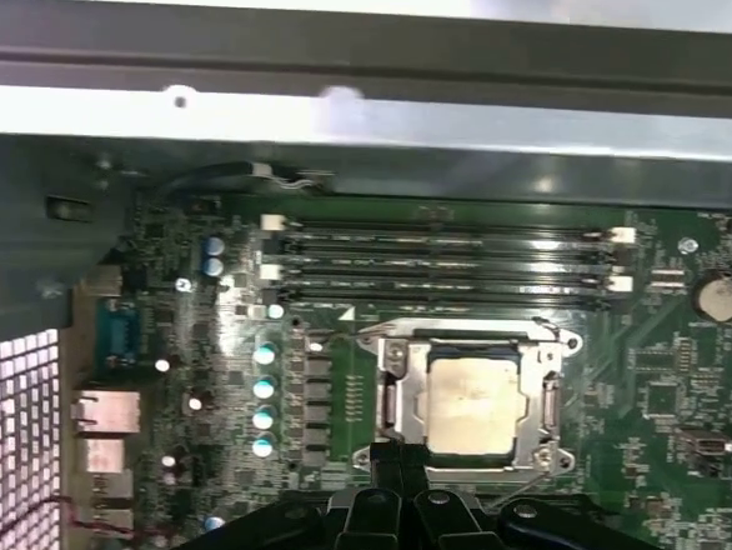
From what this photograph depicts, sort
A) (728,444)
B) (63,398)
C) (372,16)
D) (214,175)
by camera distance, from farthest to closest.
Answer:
(728,444), (63,398), (214,175), (372,16)

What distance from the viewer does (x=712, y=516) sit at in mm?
235

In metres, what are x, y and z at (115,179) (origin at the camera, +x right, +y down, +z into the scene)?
(-0.083, -0.032, 0.164)

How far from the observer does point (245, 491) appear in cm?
22.8

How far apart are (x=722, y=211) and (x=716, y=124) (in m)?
0.19

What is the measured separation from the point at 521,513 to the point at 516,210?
14.5 cm

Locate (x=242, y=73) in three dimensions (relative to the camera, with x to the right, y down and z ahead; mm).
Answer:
(-18, -29, 71)

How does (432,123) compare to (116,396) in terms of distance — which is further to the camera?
(116,396)

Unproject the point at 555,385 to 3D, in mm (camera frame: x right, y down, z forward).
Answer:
(86, 50, 223)

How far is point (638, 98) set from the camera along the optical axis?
0.07 metres

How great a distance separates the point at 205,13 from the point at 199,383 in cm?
18.6

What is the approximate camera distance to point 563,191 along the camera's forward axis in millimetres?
199

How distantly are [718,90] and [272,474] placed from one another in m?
0.22

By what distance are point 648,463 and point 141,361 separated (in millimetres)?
242

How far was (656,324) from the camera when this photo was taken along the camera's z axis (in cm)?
22.9

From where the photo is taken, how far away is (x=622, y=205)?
21.8 cm

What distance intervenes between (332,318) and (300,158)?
0.08m

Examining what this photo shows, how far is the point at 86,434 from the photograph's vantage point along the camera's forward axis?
0.648ft

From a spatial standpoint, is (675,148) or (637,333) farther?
(637,333)

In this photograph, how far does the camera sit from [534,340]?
223mm

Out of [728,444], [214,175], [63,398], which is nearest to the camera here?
[214,175]

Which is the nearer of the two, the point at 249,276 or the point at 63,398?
the point at 63,398

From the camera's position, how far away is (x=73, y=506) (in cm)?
19.6
